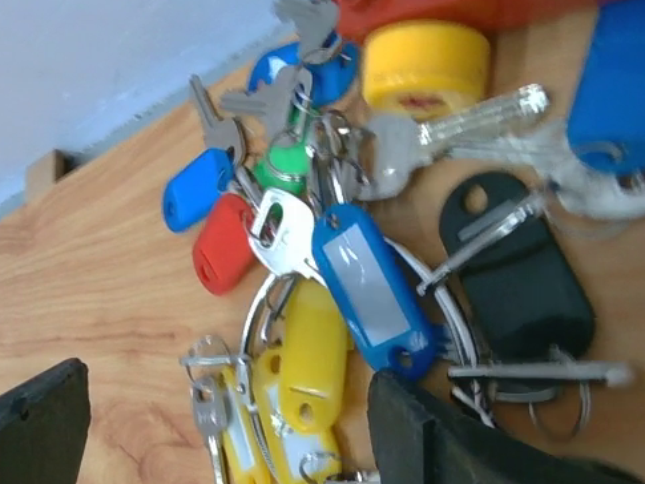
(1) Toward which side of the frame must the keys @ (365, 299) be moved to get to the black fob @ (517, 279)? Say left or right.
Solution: Right.
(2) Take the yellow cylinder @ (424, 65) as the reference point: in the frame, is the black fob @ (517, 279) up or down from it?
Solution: Down.
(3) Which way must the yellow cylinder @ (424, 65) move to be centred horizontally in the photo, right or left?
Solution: Left.
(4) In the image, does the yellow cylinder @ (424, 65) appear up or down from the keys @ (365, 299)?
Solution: Up.
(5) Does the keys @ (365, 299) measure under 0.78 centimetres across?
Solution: No.
